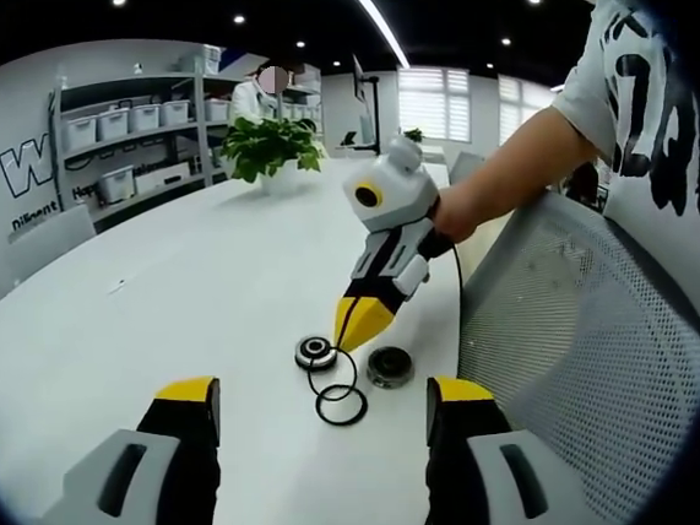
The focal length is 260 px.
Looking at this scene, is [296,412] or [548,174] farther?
[548,174]

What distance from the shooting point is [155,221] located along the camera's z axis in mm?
727

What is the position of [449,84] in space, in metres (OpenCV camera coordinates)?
(2.074, -3.600, 4.078)

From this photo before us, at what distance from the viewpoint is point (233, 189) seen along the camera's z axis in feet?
3.51

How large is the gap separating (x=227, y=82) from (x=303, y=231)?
278.5 cm

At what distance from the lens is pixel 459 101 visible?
4170 millimetres

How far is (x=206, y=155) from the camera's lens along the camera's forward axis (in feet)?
6.98

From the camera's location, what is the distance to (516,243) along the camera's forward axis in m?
0.29

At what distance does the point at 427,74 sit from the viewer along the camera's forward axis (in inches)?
162.95

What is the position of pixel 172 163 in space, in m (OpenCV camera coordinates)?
(-1.879, -1.064, 2.149)

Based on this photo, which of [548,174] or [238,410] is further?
[548,174]

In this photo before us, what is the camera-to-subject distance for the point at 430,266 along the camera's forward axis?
0.43 meters

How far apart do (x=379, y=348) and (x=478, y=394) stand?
6.70 inches

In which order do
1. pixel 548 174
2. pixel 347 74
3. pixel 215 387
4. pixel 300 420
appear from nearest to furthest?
pixel 215 387
pixel 300 420
pixel 548 174
pixel 347 74

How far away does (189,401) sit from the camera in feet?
0.25

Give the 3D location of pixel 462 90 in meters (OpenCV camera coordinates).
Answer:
(2.335, -3.458, 4.037)

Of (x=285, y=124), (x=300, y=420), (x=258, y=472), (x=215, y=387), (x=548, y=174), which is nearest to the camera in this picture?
(x=215, y=387)

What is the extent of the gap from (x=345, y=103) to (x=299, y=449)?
18.210ft

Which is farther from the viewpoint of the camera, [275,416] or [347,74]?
[347,74]

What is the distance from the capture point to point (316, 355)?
0.788 ft

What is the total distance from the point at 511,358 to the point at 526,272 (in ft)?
0.34

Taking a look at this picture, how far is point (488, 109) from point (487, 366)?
5.60m

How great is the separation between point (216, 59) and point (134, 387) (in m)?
3.06
